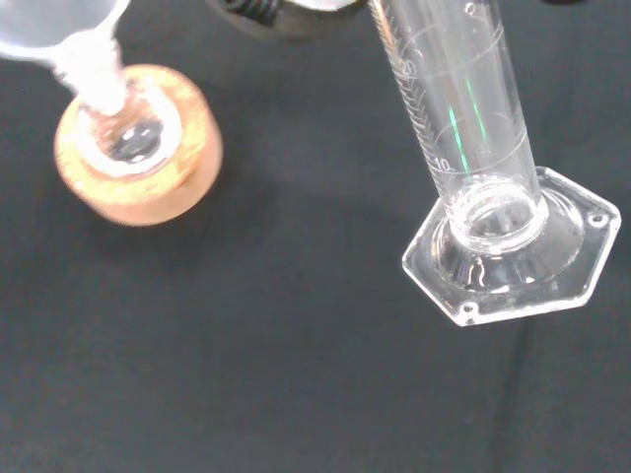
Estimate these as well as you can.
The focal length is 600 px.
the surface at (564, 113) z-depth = 0.334 metres
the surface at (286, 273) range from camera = 0.316 metres
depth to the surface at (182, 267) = 0.321 metres
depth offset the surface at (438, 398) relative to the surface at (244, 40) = -0.074 metres
